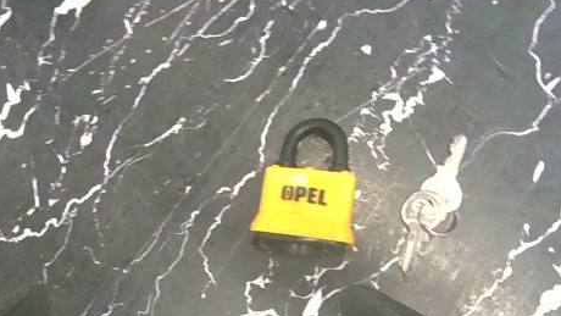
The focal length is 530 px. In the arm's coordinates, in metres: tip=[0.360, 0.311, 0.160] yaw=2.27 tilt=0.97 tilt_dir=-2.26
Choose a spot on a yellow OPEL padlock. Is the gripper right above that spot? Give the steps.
Yellow OPEL padlock: at (303, 221)
Going straight down, the gripper lands at: (261, 280)
Error right in the image: about 0.024 m
Error up in the image: about 0.028 m
Image right, in the arm's axes = (cos(yaw), sin(yaw)) = (cos(2.27), sin(2.27)) = (-0.644, 0.765)
Image up, in the arm's axes = (-sin(yaw), cos(yaw)) = (-0.765, -0.644)
Move = error right * image right + error up * image up = 0.024 * (-0.644, 0.765) + 0.028 * (-0.765, -0.644) = (-0.037, 0.000) m
New position = tip + move = (0.360, 0.311) + (-0.037, 0.000) = (0.323, 0.311) m
Distance to move = sqrt((-0.037)^2 + 0.000^2) = 0.037 m
Lined up (within 0.02 m)? 0.037 >= 0.02, so no
